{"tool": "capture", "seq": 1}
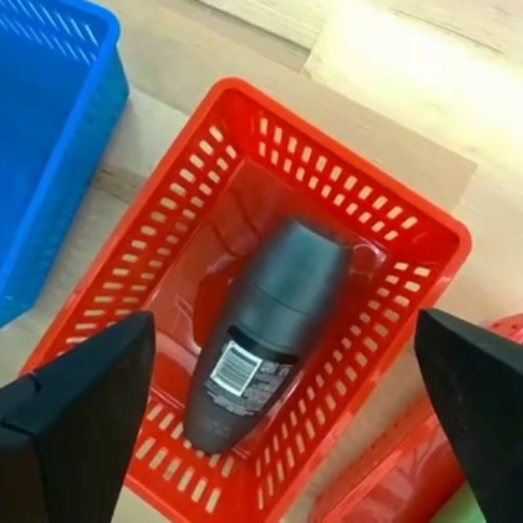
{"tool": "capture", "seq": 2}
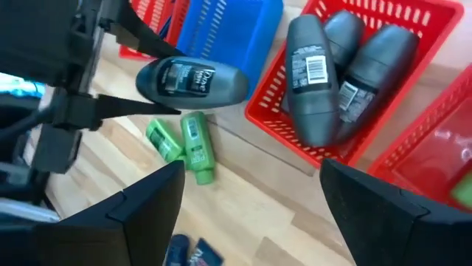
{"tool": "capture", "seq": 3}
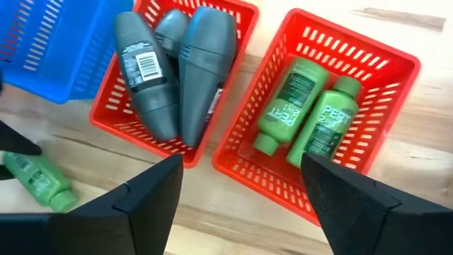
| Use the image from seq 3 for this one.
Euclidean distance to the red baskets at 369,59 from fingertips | 17.2 cm |
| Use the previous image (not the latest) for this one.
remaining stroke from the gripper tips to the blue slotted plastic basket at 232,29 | 26.4 cm |
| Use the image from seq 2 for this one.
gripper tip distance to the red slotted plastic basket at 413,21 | 19.7 cm |
